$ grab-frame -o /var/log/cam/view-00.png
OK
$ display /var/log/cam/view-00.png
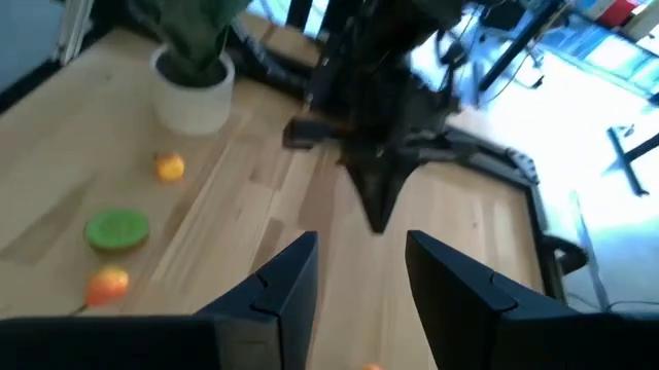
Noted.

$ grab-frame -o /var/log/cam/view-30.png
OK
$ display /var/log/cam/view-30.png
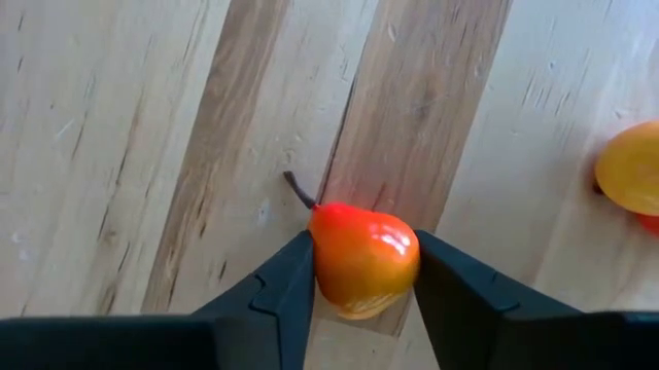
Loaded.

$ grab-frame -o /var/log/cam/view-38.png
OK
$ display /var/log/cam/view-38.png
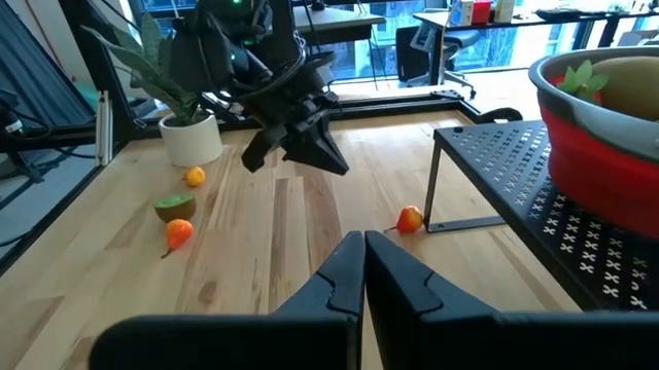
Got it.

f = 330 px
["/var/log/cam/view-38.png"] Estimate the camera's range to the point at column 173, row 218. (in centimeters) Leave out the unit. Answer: 43.6
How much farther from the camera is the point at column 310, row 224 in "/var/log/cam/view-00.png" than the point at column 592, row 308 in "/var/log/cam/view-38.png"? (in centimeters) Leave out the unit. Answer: 25.4
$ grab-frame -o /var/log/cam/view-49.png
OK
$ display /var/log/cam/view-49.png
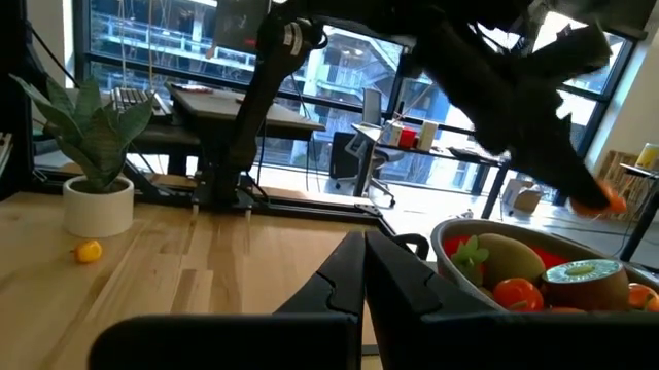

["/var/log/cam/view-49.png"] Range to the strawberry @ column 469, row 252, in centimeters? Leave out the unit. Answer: 26.3
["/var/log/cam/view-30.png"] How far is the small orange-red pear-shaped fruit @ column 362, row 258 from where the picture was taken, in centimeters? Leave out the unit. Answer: 8.8
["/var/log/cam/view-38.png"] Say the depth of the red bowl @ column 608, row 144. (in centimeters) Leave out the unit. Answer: 14.5
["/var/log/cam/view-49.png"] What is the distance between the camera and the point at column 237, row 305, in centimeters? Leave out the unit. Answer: 45.6
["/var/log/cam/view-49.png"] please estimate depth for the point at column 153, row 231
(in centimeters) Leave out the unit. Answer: 58.5
